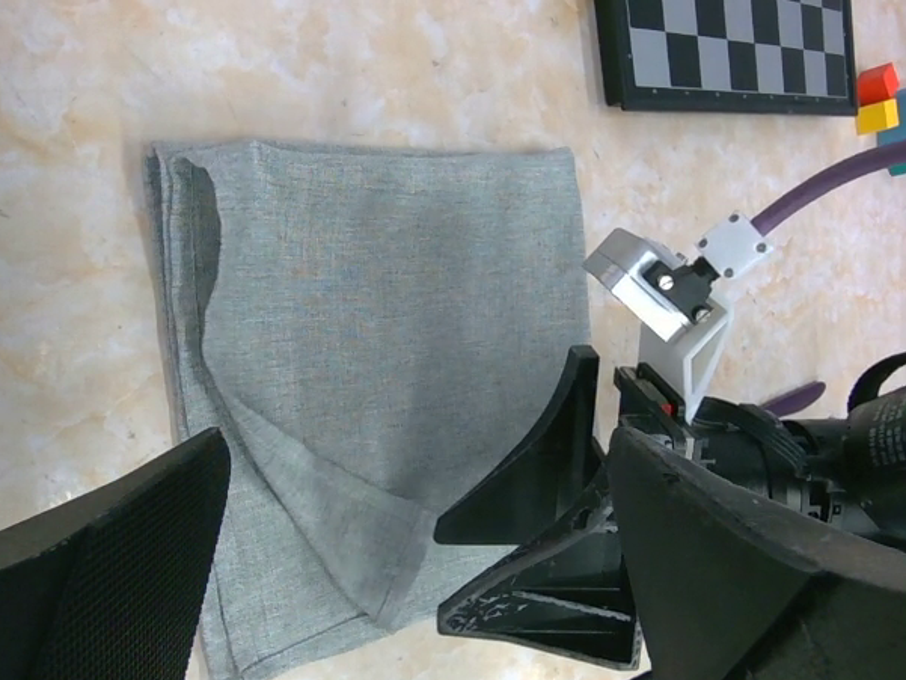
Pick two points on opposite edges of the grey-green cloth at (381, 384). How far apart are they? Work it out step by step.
Real size ≈ 25.0 cm
Endpoints: (359, 149), (405, 624)
Size in pixels = √((405 - 359)² + (624 - 149)²) = 477 px
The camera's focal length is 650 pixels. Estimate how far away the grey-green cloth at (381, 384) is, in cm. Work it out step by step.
Depth = focal length × real size / size in pixels = 650 × 25.0 / 477 = 34.1 cm
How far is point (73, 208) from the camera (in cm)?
25.9
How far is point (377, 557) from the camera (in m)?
0.337
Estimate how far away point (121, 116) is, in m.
0.268
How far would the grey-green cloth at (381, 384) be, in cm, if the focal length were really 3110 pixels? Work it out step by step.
Depth = focal length × real size / size in pixels = 3110 × 25.0 / 477 = 163.0 cm
